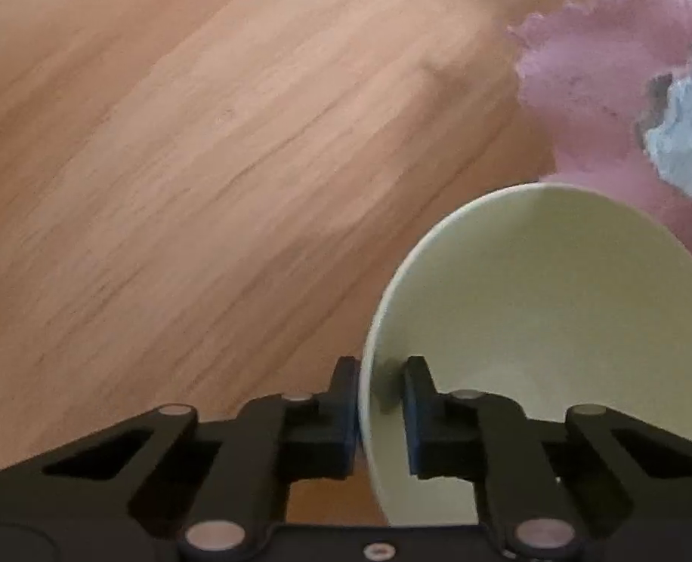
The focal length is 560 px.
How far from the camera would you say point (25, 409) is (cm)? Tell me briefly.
About 16.1cm.
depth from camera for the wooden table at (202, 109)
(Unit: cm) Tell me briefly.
Estimated at 20.1cm.
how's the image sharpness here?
Fairly soft, slightly blurry
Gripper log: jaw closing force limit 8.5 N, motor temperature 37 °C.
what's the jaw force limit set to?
The jaw closing force limit is 8.5 N.
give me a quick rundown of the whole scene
A dark two-fingered gripper is at the bottom, with one finger on each side of the rim of a pale cream-green bowl. The bowl is on a wood-grain surface and runs off the right side of the frame. A pink item with ragged edges and a pale blue-grey patch is in the top right corner.
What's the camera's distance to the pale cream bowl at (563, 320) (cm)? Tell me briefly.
Estimated at 16.0cm.
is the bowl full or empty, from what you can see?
The visible part of the bowl is empty.
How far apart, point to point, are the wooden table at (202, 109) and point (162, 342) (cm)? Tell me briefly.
About 8.7cm.
